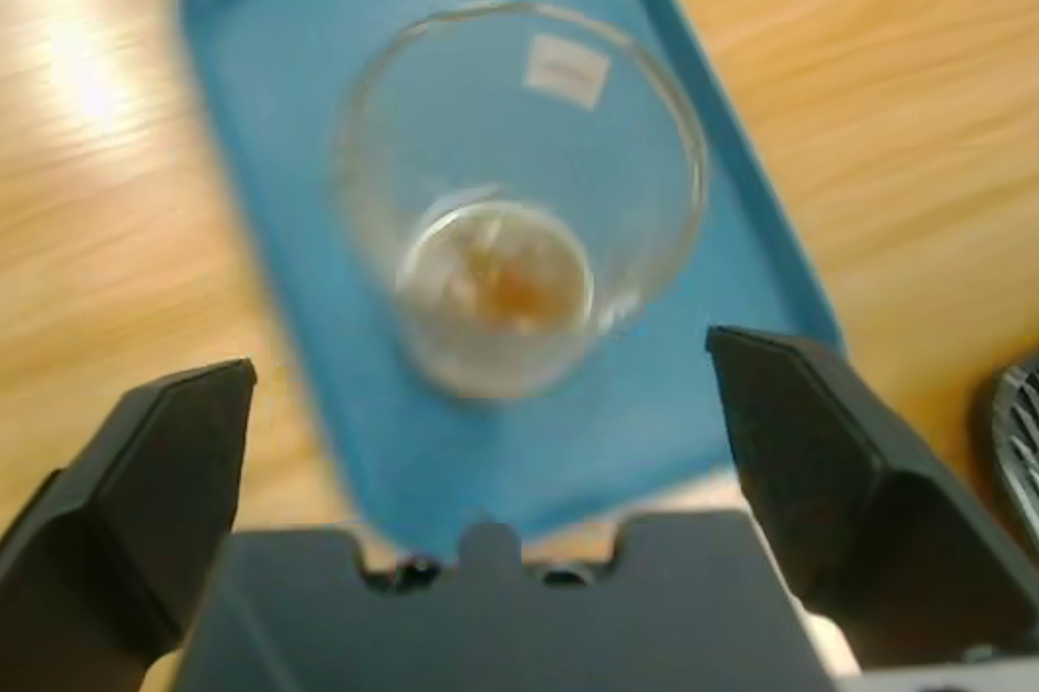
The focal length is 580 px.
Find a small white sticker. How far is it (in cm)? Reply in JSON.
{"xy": [569, 71], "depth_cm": 21.1}
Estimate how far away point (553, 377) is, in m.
0.193
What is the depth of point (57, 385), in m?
0.185
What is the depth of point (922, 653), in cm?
6.9
